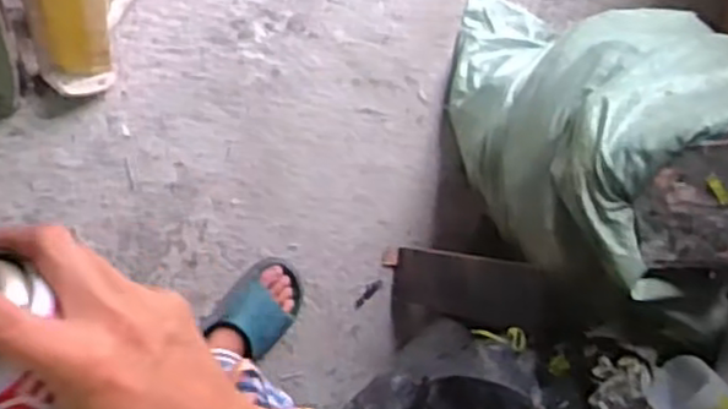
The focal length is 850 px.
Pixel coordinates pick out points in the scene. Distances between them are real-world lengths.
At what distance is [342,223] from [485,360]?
0.46m

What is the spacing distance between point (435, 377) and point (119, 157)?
2.140ft

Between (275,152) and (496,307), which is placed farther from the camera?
(275,152)

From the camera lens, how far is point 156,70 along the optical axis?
143.5 centimetres

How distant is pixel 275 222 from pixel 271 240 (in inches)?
1.32

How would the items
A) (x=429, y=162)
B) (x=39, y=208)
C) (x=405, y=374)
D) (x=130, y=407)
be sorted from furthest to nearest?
(x=429, y=162)
(x=39, y=208)
(x=405, y=374)
(x=130, y=407)

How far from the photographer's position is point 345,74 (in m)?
1.50

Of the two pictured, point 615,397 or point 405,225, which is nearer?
point 615,397

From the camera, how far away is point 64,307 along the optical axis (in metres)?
0.34

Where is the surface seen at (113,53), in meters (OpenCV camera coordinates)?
(-0.422, -0.255, 1.410)

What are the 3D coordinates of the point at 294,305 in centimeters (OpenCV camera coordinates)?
(-12.2, 17.6, 148.3)

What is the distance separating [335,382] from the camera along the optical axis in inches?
61.05

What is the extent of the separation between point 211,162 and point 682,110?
2.541 feet

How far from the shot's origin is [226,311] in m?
1.45

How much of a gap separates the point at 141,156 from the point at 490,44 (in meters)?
0.64

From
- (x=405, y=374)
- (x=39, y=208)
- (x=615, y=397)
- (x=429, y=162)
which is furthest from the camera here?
(x=429, y=162)

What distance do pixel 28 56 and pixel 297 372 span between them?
0.71m

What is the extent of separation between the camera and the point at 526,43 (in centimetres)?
155.8

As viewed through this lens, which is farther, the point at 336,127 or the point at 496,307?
the point at 336,127

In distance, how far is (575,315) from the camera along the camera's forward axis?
3.923 ft

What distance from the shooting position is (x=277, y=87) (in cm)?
148.0

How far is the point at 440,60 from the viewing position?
60.25 inches

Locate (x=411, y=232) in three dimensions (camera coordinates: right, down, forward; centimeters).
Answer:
(8.5, 5.0, 155.6)
